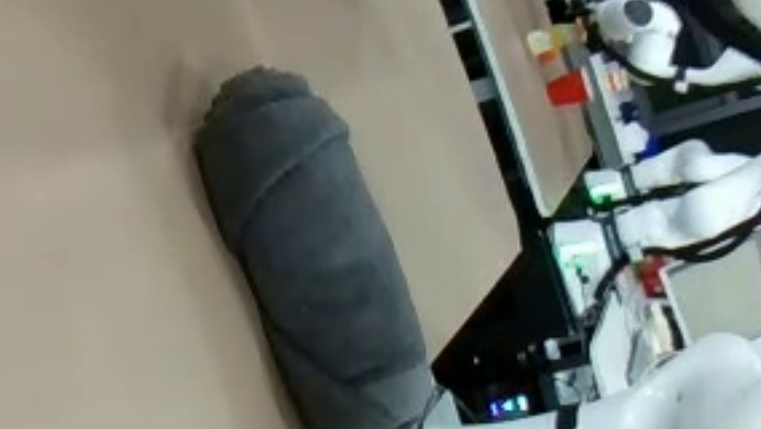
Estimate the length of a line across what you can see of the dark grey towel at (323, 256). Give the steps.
True size ≈ 7.8 cm
Edges: (251, 286), (387, 230)
Apparent size = √((387 − 251)² + (286 − 230)²) = 147 px
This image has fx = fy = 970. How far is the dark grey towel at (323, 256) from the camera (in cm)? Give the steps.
Depth = focal length × true size / apparent size = 970 × 7.8 / 147 = 51.5 cm
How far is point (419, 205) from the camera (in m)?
0.814
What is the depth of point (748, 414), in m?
0.833
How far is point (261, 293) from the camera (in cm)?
51.3
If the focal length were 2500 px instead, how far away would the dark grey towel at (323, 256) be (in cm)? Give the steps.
Depth = focal length × true size / apparent size = 2500 × 7.8 / 147 = 132.7 cm
